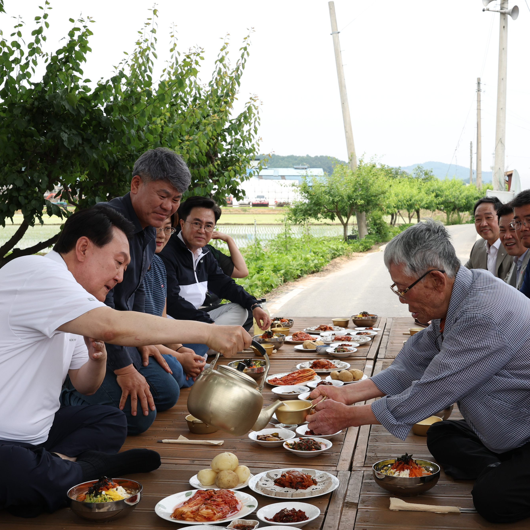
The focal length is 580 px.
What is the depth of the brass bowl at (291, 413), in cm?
301.0
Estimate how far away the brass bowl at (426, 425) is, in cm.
302.5
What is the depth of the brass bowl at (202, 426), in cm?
308.8
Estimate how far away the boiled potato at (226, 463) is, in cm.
240.4
